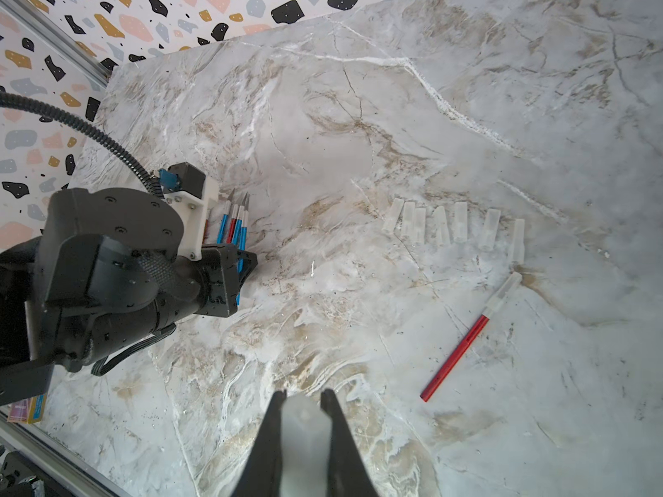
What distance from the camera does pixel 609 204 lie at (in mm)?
282

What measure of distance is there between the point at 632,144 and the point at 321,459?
382 millimetres

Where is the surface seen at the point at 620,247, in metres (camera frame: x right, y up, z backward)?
(0.250, 0.001, -0.271)

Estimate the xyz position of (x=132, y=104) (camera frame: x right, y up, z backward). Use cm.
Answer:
(-43.4, 29.3, -56.3)

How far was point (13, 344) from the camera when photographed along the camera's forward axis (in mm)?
145

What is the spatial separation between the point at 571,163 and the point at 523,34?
0.164 meters

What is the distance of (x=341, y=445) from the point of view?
70mm

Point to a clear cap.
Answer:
(305, 430)

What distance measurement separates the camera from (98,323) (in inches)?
6.81

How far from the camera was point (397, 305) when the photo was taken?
30.8cm

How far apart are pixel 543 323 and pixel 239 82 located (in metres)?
0.529

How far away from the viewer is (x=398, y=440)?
10.85 inches

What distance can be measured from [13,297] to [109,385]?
0.315 meters

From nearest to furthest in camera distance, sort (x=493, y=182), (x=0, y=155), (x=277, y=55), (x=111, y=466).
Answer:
(x=493, y=182)
(x=111, y=466)
(x=277, y=55)
(x=0, y=155)

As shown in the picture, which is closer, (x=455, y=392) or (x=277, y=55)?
(x=455, y=392)

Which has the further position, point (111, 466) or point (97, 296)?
point (111, 466)

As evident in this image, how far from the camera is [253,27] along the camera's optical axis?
508 millimetres

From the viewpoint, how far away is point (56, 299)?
0.148 m
